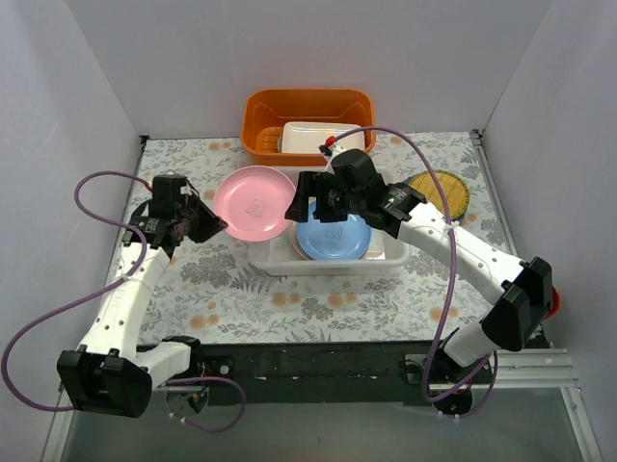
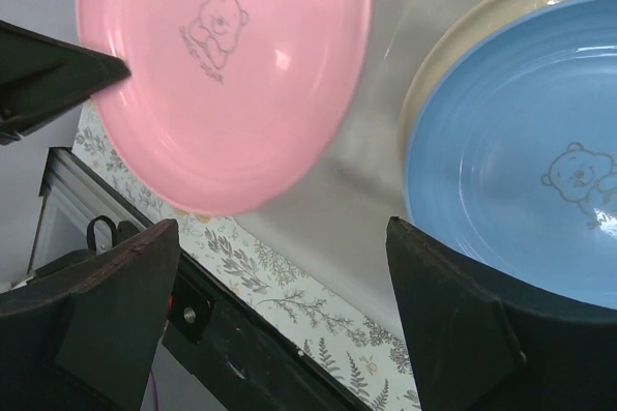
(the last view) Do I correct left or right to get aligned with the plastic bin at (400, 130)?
Right.

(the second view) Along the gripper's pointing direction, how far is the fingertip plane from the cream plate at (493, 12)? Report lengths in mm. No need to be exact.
153 millimetres.

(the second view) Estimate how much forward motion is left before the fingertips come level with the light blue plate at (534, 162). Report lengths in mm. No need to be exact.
84 millimetres.

